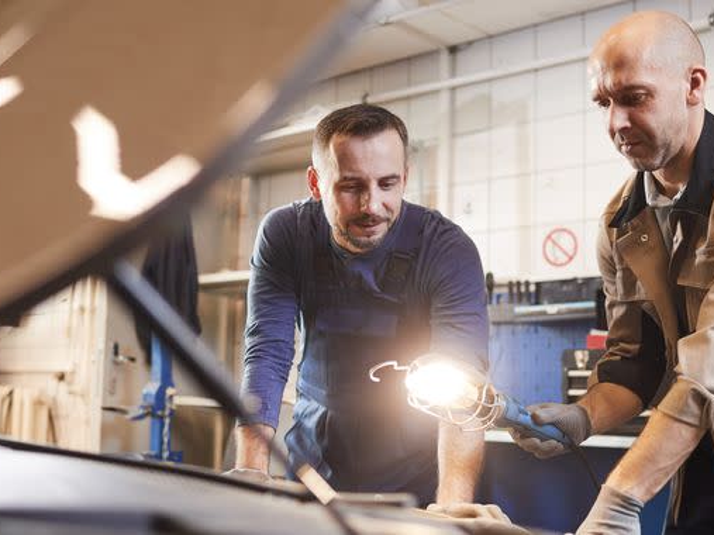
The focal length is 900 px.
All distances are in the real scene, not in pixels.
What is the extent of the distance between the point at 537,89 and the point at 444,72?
1.86 ft

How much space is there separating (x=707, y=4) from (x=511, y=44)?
1.00 m

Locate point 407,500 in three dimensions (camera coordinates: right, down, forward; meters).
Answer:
(0.03, 0.13, 0.51)

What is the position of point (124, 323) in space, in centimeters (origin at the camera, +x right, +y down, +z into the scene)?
(-133, 32, 517)

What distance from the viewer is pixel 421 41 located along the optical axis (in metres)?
4.77

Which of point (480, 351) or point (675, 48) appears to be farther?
point (480, 351)

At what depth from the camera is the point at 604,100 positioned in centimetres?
134

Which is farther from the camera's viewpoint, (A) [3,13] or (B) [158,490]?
(B) [158,490]

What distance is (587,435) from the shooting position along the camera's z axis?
136cm

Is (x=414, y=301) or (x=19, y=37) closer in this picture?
(x=19, y=37)

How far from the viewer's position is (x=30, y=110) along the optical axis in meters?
0.33

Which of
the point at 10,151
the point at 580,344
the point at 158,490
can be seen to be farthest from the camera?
the point at 580,344

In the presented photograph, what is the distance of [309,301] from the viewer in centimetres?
174

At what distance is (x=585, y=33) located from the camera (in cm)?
435

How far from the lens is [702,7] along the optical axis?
398 cm

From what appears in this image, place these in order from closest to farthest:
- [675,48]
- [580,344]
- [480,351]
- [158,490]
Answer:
[158,490]
[675,48]
[480,351]
[580,344]

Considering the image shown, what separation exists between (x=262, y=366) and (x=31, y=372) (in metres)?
4.77

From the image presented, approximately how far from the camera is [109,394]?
5089mm

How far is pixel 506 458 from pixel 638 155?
2.48 metres

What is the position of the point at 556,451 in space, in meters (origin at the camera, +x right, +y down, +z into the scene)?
(0.30, 0.28, 1.36)

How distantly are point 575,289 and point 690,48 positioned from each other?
2449mm

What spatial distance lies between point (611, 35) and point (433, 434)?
817 mm

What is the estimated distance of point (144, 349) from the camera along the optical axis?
529 centimetres
